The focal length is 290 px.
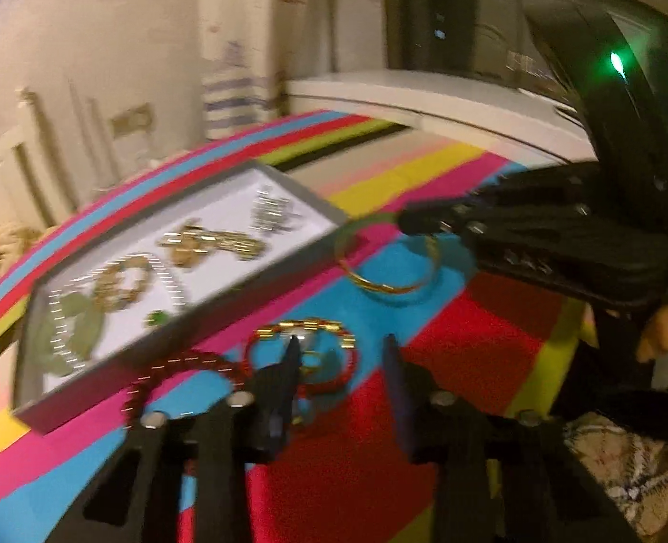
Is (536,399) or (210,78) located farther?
(210,78)

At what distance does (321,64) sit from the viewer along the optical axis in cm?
68.7

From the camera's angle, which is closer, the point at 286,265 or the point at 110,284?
the point at 286,265

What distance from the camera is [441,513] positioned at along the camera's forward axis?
1.49 inches

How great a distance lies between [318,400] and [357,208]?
0.178 meters

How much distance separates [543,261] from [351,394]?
4.24 inches

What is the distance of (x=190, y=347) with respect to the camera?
162 mm

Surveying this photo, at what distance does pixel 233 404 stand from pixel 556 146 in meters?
0.430

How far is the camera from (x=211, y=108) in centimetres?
76.6

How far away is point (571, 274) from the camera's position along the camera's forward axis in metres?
0.076

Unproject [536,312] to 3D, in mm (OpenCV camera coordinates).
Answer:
(135, 28, 161)

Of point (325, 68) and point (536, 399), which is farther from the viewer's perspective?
point (325, 68)

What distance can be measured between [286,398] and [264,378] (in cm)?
1.2

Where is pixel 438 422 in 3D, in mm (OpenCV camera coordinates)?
(27, 39, 65)

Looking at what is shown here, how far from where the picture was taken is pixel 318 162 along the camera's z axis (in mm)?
349

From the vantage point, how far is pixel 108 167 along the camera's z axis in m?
0.821

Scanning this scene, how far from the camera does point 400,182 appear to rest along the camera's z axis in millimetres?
298
